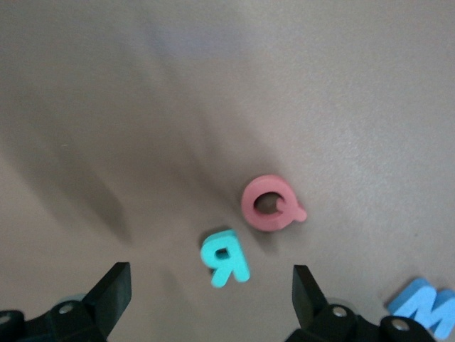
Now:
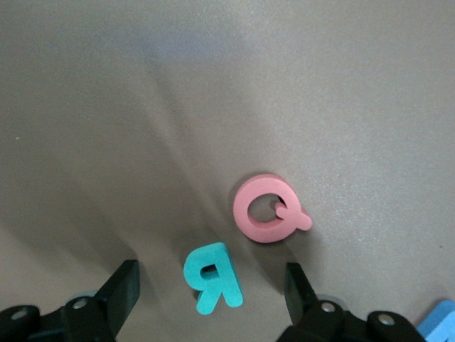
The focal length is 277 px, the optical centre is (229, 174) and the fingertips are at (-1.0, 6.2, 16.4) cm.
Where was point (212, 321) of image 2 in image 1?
[224, 293]
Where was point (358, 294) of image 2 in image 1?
[345, 273]
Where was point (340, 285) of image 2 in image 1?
[330, 265]
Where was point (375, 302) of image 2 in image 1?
[359, 279]
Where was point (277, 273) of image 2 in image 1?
[279, 254]
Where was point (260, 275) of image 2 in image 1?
[264, 255]
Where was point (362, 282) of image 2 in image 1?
[349, 263]
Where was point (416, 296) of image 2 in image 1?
[394, 274]
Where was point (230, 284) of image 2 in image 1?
[239, 263]
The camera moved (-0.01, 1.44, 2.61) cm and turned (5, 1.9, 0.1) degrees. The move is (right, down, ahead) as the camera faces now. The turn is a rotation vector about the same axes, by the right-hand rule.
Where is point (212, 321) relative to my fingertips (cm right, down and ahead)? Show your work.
Same point in image 1: (224, 293)
Lens distortion: small
Corrected for the turn = (224, 293) rotated by (-5, -1.9, -0.1) degrees = (215, 323)
Shift in x = 215 − 212 = 3 px, too small to triangulate
Depth ≈ 15.3 cm
Right of the camera = (x − centre x) × depth / focal length = (212 − 229) × 15.3 / 277 = -0.9 cm
Down from the camera = (y − centre y) × depth / focal length = (321 − 174) × 15.3 / 277 = 8.1 cm
From the fingertips = (right, down, depth) − fingertips = (-0.9, 8.1, 15.3) − (-1.0, 6.2, 16.4) = (0.1, 1.9, -1.1) cm
Is that point where the fingertips would close? no
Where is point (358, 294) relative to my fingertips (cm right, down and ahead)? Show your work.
Same point in image 1: (345, 273)
Lens distortion: small
Corrected for the turn = (345, 273) rotated by (-5, -1.9, -0.1) degrees = (338, 299)
Shift in x = 338 − 358 = -20 px
Pixels from centre = 338 − 229 = 109 px
Depth = (focal length × move right − pixels from centre × move ahead) / shift = (277 × (-0.01) − 109 × 2.61) / (-20) = (-2.77 − 284.49) / (-20) = -287.26 / (-20) = 14.4 cm
Right of the camera = (x − centre x) × depth / focal length = (358 − 229) × 14.4 / 277 = 6.7 cm
Down from the camera = (y − centre y) × depth / focal length = (294 − 174) × 14.4 / 277 = 6.2 cm
From the fingertips = (right, down, depth) − fingertips = (6.7, 6.2, 14.4) − (-1.0, 6.2, 16.4) = (7.7, 0.0, -2.0) cm
Is that point where the fingertips would close? no
